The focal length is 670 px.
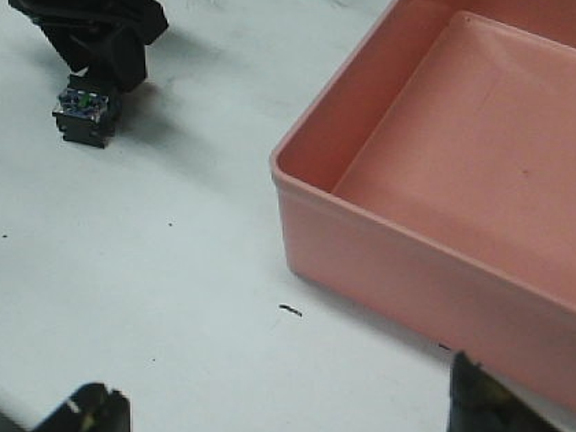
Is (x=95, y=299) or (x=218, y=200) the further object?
(x=218, y=200)

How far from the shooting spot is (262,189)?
469mm

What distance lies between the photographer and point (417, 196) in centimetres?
46.3

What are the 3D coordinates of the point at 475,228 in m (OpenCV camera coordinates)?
(0.123, 0.008, 0.450)

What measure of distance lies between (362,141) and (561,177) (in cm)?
13.9

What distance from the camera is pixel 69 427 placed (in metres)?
0.092

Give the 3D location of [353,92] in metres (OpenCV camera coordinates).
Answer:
(0.040, -0.076, 0.421)

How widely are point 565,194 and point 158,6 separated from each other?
30.0 centimetres

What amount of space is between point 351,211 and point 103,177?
0.694ft

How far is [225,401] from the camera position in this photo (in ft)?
1.240

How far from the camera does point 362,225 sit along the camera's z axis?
1.111 ft

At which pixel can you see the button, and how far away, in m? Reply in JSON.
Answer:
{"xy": [85, 113], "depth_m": 0.467}

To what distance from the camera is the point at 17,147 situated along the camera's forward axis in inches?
19.01

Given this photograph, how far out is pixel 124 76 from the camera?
469 millimetres

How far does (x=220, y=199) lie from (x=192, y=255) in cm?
4.8

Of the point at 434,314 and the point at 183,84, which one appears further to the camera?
the point at 183,84

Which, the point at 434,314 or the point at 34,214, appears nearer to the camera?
the point at 434,314

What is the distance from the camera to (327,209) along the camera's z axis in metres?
0.345

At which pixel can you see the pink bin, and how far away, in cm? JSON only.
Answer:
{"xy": [494, 163], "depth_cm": 48.3}
